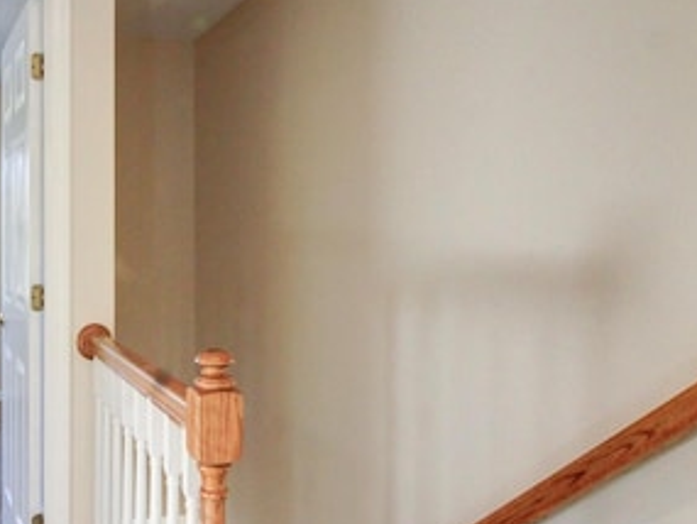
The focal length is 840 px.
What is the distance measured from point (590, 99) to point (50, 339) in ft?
5.20

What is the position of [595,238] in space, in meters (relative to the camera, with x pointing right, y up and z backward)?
(0.54, 0.05, -2.04)

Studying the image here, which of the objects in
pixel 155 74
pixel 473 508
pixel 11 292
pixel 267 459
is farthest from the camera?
pixel 155 74

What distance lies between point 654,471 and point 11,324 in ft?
7.11

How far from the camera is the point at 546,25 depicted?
2204mm

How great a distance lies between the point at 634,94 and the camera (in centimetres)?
195

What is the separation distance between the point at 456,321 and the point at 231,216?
2094 mm

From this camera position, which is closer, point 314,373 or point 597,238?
point 597,238

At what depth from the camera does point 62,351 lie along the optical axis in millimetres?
2396

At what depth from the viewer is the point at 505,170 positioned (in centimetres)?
234

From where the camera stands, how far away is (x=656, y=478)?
72.7 inches

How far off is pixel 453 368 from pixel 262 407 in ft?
5.20

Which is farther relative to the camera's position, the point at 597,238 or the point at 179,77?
the point at 179,77

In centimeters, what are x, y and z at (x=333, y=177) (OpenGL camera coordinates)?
(-7, 32, -329)

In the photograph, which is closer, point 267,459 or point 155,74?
point 267,459

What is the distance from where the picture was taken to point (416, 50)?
2.75 metres

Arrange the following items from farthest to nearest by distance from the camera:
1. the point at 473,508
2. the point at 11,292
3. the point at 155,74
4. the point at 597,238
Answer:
1. the point at 155,74
2. the point at 11,292
3. the point at 473,508
4. the point at 597,238

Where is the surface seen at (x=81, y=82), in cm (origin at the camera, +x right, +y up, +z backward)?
(-80, 54, -245)

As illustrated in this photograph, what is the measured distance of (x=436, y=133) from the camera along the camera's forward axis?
2.64 meters

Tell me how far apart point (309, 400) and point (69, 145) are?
154cm

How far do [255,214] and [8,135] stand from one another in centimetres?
133

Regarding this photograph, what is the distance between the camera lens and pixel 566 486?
1891 millimetres

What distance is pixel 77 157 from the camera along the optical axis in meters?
2.43
